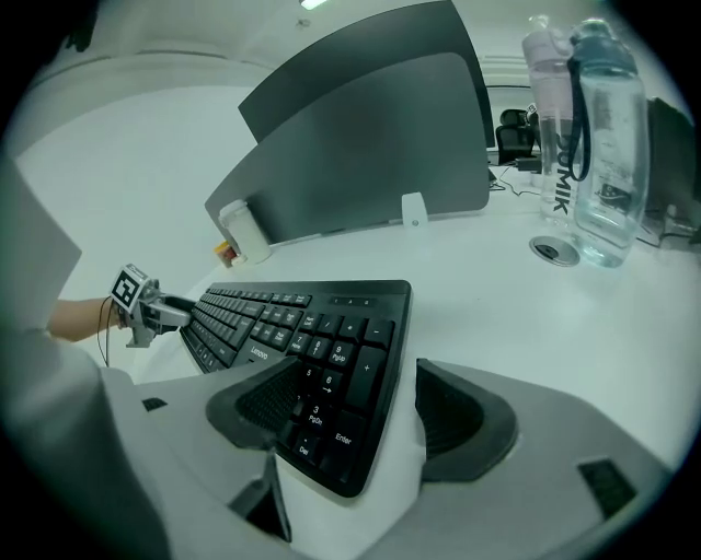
Q: What distance separates point x=221, y=295 from the camera? Measure in mm.
A: 216
Q: In this photo, does the keyboard @ x=295, y=327 lie less than 300 mm from the point the shot was taken from?
A: Yes.
Q: Please tell me the depth of point x=231, y=321 as seen from the camera. Measure in mm.
A: 154
Q: Could you estimate how far point x=461, y=325 is from the camera? Measure in mm.
A: 118
Q: Order point x=328, y=267 and point x=394, y=354 by distance to the camera: which is closest?
A: point x=394, y=354
Q: How far does point x=275, y=342 lie from the point of view of this shot? Measure in mm.
A: 124
Q: I want to know how far point x=427, y=226 is from the camera. Measure in mm.
A: 257
